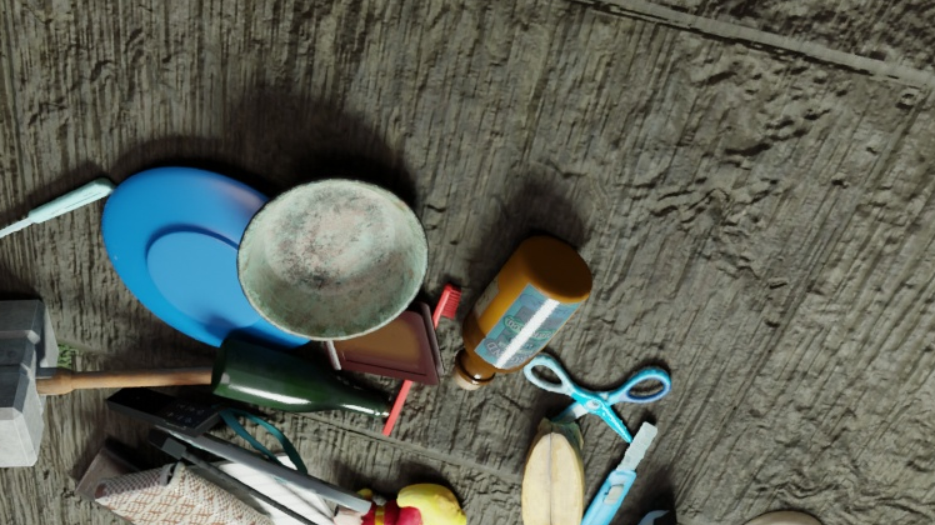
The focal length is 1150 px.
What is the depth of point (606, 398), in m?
1.02
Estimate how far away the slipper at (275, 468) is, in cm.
113.9
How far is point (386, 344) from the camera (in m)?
1.03
